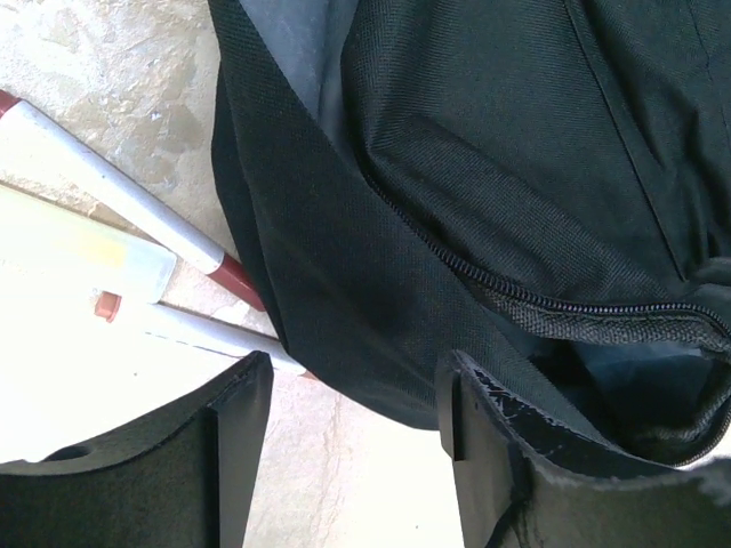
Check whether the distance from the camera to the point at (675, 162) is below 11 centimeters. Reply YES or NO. NO
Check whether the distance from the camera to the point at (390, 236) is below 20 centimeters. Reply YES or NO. YES
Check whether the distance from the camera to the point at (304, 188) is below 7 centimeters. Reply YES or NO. NO
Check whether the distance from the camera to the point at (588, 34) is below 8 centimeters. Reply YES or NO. NO
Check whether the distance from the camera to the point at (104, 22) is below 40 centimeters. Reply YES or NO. YES
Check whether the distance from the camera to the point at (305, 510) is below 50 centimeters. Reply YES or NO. YES
